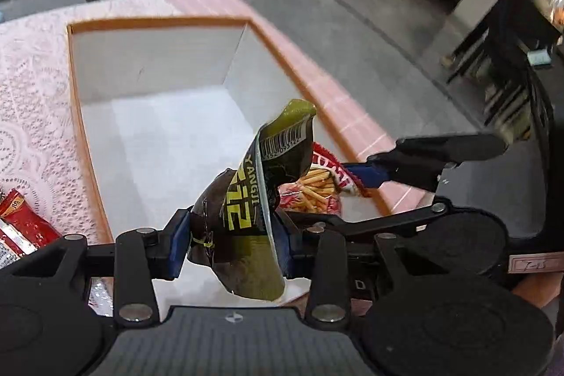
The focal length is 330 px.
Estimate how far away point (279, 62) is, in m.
0.35
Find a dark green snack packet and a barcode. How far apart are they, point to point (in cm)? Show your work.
Dark green snack packet: at (230, 219), depth ≈ 11.9 cm
Barcode: at (274, 146), depth ≈ 11.8 cm
Difference across the image ≈ 3.2 cm
Depth difference = 11.9 - 11.8 = 0.1 cm
Distance = √(difference across the image² + depth difference²) = √(3.2² + 0.1²) = 3.2 cm
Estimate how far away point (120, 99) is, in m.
0.37
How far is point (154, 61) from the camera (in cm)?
35.0
